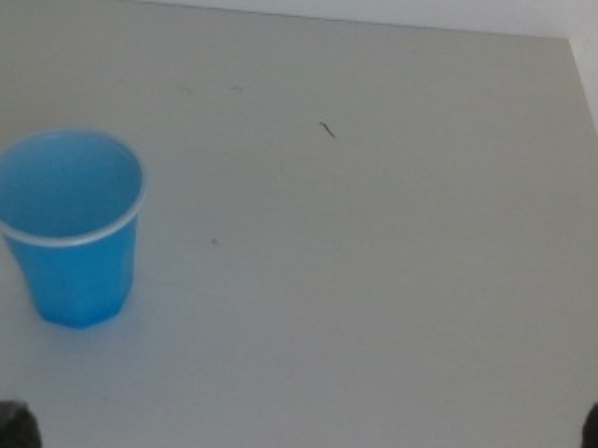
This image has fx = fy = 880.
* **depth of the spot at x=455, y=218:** 50.5 centimeters
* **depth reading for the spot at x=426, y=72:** 59.3 centimeters
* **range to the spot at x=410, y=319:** 45.2 centimeters
